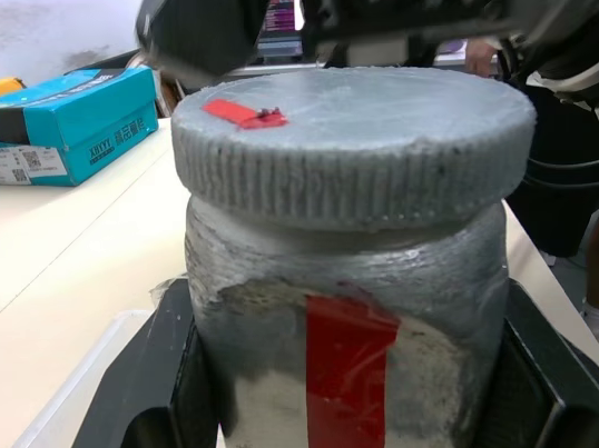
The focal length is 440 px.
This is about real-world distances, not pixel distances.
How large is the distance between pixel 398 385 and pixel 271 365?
0.70 inches

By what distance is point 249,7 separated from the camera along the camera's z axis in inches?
4.36

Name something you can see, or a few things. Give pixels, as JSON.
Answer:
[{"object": "box", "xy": [69, 417]}]

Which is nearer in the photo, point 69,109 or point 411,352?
point 411,352

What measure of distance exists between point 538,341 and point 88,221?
49.9cm

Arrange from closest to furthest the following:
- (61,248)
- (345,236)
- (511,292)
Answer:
(345,236), (511,292), (61,248)

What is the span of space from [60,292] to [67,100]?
1.027ft

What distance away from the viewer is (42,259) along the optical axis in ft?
1.372

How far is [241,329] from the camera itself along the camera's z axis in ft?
0.201

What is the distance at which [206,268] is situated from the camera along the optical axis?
0.062 metres

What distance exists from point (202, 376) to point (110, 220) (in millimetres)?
457

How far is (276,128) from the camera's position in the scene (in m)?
0.056

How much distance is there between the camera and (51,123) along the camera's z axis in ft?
1.752

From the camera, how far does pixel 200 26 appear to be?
9.8 centimetres

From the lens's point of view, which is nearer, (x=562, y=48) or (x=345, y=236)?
(x=345, y=236)

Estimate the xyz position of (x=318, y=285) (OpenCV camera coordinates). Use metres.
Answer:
(0.002, 0.008, 0.056)

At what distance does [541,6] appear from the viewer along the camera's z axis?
10.7 cm

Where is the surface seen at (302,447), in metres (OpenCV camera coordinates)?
(0.000, 0.035, 0.067)
